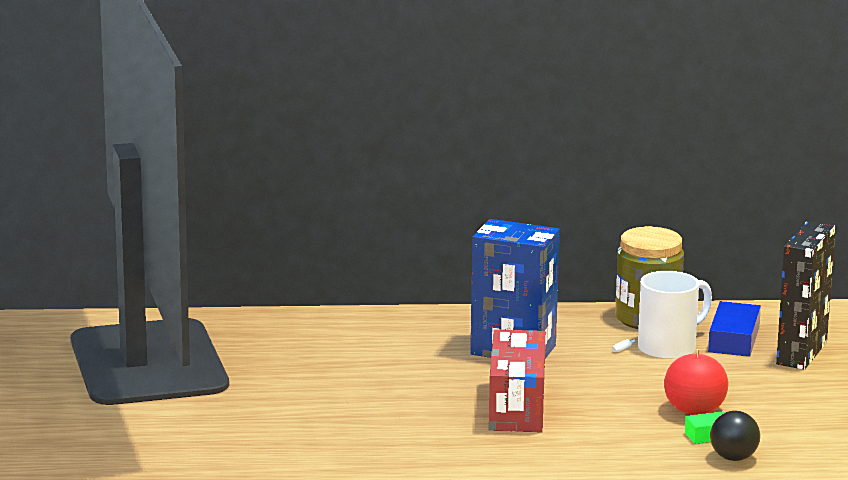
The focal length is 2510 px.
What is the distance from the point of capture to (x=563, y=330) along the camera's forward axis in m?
3.213

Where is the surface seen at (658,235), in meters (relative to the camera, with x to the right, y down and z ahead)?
(0.300, -0.006, 3.213)

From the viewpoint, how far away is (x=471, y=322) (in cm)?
312.3

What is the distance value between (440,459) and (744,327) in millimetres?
498

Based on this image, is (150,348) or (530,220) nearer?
(150,348)

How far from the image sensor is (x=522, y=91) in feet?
11.343

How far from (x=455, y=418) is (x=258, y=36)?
70.6cm

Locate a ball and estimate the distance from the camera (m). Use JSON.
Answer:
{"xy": [735, 435], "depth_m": 2.838}

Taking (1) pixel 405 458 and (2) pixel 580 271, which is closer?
(1) pixel 405 458

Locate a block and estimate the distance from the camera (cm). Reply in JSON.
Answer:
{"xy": [734, 328], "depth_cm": 314.8}

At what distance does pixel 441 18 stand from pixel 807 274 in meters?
0.661

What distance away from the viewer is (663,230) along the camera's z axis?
10.597 ft

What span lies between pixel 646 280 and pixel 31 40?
90.2 centimetres

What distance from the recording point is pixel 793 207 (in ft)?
11.624

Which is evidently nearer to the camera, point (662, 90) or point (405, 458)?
point (405, 458)

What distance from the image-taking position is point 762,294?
358.9 cm

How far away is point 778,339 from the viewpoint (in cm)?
310.8

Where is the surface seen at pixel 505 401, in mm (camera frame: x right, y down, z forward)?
(95, 188, 2922)

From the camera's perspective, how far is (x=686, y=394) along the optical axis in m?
2.948
